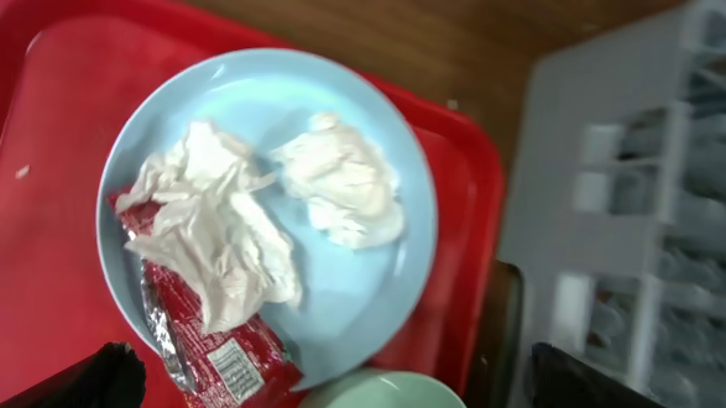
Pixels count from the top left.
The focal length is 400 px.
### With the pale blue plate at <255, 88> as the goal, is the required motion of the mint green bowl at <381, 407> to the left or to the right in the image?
left

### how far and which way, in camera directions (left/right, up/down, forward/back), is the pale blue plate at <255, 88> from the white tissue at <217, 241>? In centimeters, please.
1.1 to the right / 8.6 up / 3.7 forward

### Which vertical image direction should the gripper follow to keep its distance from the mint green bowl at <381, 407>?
up

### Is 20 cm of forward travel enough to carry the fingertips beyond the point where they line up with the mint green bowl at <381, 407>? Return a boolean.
True

